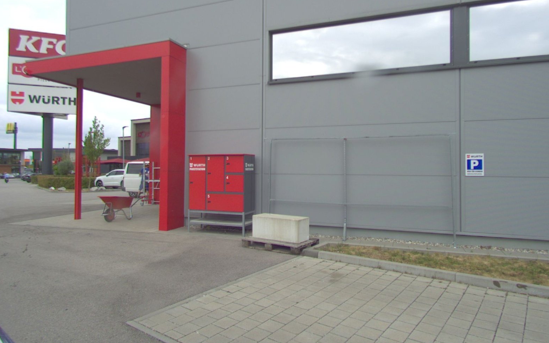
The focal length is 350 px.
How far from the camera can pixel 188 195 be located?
8548 millimetres

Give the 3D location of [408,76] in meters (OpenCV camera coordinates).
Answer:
(2.59, -1.78, 6.72)

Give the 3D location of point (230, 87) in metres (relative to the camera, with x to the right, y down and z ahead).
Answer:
(-1.01, -1.90, 8.08)

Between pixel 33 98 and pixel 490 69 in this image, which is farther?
pixel 33 98

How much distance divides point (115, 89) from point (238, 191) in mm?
6806

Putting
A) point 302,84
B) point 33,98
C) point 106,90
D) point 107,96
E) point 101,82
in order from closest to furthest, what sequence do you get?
point 302,84
point 101,82
point 106,90
point 107,96
point 33,98

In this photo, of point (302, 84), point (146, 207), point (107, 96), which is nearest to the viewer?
point (302, 84)

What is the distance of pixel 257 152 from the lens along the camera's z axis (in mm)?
7861

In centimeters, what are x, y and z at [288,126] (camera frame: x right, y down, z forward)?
(32, -95, 760)

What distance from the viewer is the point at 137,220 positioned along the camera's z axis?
399 inches

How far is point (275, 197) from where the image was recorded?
7717mm

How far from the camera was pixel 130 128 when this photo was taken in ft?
182

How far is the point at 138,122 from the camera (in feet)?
180

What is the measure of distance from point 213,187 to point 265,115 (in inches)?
75.5

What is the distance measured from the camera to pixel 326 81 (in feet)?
23.9

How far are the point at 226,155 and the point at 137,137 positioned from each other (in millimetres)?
52534

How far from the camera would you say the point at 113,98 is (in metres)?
12.5

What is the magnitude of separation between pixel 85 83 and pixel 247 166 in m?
6.67

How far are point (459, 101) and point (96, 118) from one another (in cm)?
2903

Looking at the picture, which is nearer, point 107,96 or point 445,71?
point 445,71

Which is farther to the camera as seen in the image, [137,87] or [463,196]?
[137,87]

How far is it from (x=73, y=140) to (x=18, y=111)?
147 ft

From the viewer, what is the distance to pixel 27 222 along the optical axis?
10.0 metres
